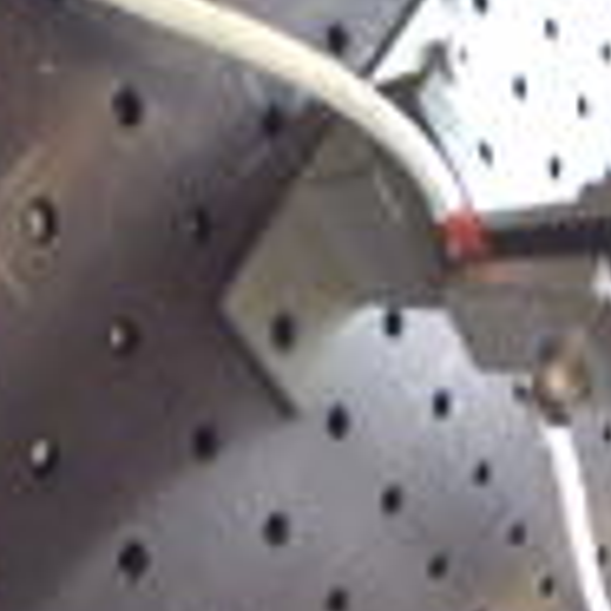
depth to point (272,246) (cm) = 15.0
depth to point (528,436) (cm) = 20.7
depth to point (568,594) (cm) = 22.3
depth to point (49,3) (cm) = 12.6
depth to point (266,601) (cm) = 15.6
depth to point (114,344) (cm) = 14.1
